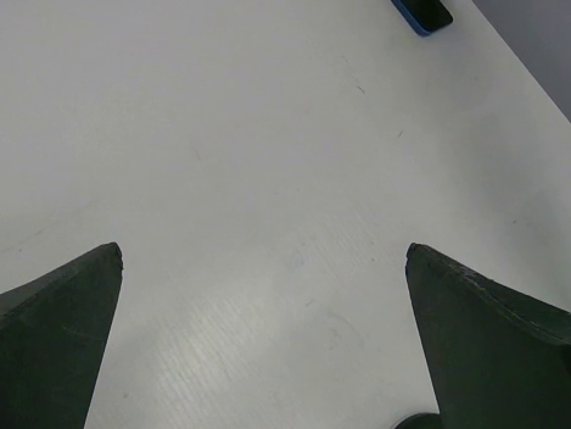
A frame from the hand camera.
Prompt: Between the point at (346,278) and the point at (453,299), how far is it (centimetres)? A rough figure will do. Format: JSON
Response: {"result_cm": 35}

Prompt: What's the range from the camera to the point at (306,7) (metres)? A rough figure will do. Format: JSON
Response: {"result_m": 0.56}

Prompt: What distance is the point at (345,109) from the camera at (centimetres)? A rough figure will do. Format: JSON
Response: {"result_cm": 53}

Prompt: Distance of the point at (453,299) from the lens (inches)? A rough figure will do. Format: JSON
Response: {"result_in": 5}

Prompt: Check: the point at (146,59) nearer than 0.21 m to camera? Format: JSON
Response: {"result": false}

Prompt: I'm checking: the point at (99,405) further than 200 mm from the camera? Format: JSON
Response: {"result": true}

